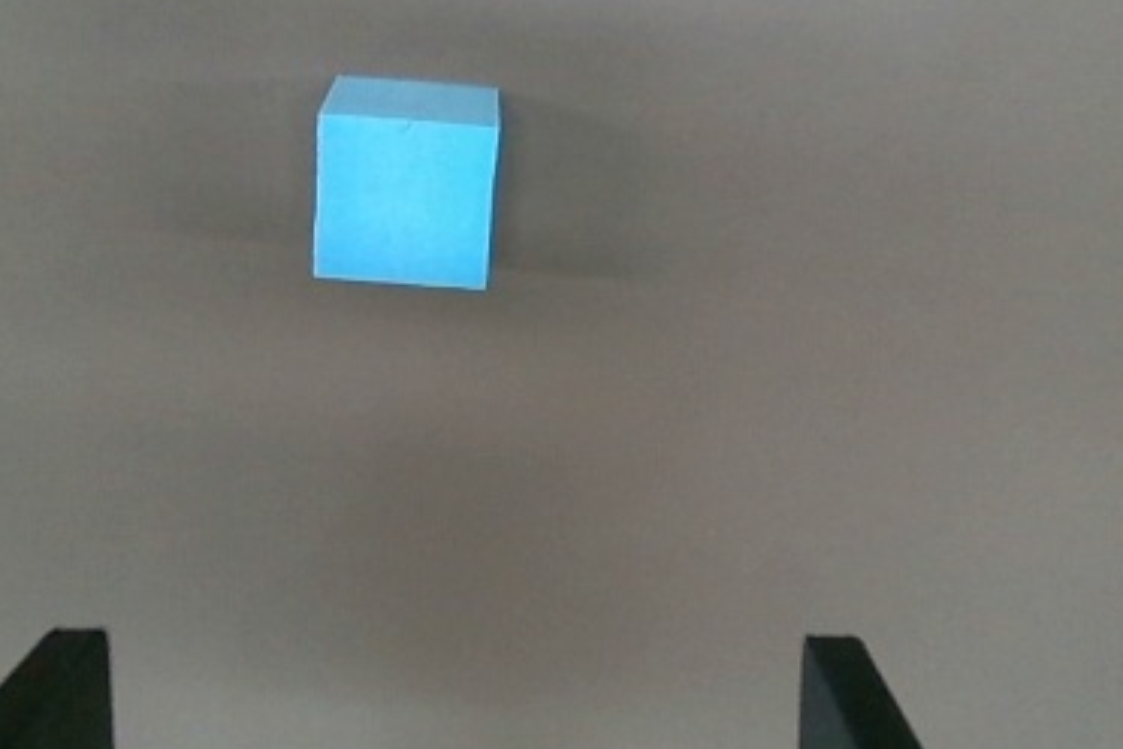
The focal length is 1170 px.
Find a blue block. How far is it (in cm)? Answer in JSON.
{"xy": [409, 149], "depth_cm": 39.7}
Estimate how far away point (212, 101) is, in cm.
44.8
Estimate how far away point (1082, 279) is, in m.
0.488
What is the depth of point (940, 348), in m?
0.497
